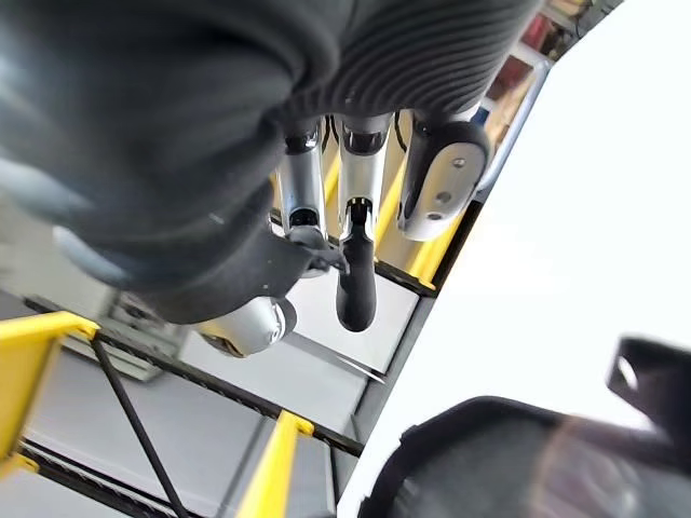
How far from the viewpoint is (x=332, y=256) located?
0.406 feet

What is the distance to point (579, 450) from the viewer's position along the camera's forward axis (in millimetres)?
93

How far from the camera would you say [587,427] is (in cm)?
9.4

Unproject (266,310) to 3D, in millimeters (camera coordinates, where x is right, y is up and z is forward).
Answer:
(-18, -10, 84)

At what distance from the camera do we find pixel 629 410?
85 millimetres

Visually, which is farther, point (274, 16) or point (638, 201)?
point (638, 201)

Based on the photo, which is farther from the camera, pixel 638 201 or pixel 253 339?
pixel 638 201

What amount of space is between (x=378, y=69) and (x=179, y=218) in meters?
0.05

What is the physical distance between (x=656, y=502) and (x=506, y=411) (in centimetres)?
5.3

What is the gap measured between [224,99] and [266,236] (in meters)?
0.03

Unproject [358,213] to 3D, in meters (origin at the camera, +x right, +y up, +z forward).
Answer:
(0.010, 0.027, 0.145)

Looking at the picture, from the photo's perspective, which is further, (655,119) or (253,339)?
(655,119)

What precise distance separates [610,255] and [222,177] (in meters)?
0.14

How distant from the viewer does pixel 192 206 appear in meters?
0.06

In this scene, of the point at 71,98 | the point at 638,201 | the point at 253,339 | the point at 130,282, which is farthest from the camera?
the point at 638,201

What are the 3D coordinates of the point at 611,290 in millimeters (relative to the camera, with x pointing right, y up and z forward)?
(95, -6, 111)

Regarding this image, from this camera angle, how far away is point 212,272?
0.214ft

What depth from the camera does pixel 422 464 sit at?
147 millimetres

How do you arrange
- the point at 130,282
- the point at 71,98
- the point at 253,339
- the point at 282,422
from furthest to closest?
the point at 282,422
the point at 253,339
the point at 130,282
the point at 71,98

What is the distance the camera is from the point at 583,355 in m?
0.11

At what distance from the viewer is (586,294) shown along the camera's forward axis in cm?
12.3
